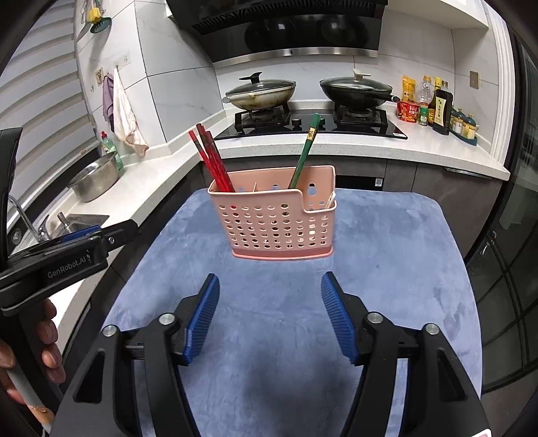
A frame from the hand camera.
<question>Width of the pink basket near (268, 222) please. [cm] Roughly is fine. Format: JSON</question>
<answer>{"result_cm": 18}</answer>
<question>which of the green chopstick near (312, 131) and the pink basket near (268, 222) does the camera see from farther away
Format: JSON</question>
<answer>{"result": "pink basket"}</answer>
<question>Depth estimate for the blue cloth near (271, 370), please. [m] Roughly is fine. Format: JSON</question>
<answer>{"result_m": 0.23}</answer>
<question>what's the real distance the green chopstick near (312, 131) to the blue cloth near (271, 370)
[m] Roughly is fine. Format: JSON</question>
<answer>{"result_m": 0.33}</answer>
